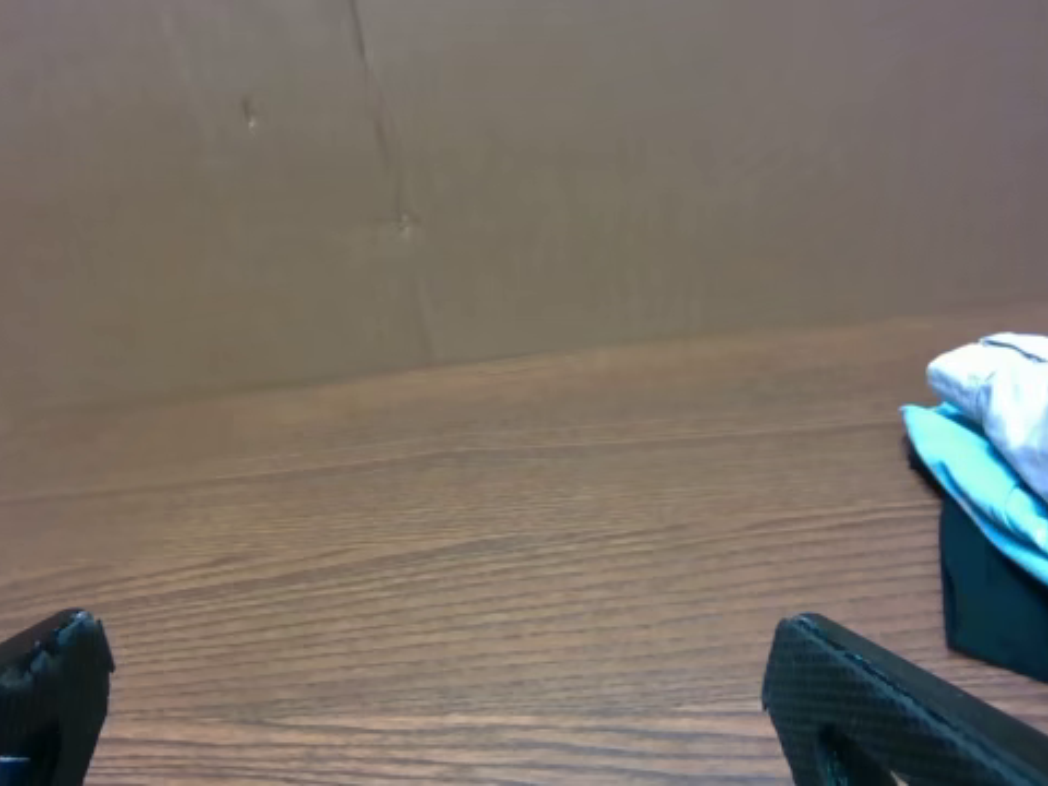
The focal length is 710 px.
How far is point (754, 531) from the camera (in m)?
0.380
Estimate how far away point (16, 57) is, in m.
0.555
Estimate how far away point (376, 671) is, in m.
0.339
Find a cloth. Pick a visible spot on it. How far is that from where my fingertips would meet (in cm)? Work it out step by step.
Where the fingertips would meet: pixel (435, 650), depth ~ 9.5 cm
Cloth: pixel (1018, 522), depth ~ 30.9 cm
Ahead = object depth - fingertip depth = 30.9 - 9.5 = 21.4 cm
Right of the fingertips ~ 25.7 cm
Down from the fingertips ~ 2.4 cm
Straight-line distance = sqrt(ahead**2 + right**2 + down**2) = sqrt(21.4**2 + 25.7**2 + 2.4**2) = 33.5 cm
